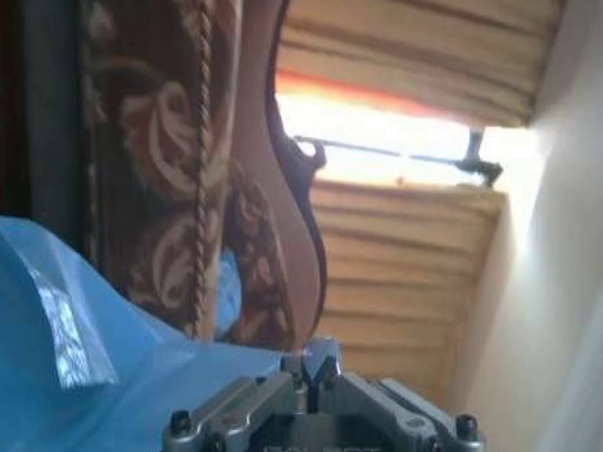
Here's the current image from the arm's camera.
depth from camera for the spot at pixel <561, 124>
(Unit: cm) 241
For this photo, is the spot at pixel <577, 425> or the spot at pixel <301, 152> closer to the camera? spot at pixel <301, 152>
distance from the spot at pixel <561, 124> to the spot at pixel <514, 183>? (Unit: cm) 39
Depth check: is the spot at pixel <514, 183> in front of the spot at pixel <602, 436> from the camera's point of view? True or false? False
